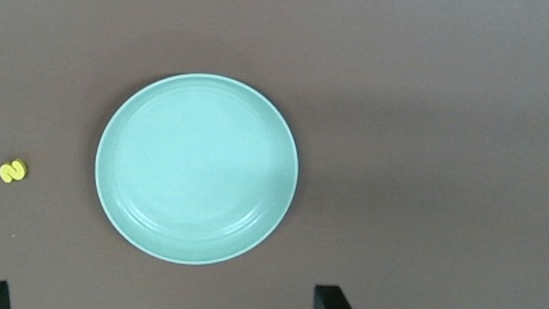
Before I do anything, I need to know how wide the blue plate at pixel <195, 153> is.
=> around 19.7 centimetres
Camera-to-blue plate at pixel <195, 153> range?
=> around 52.3 centimetres
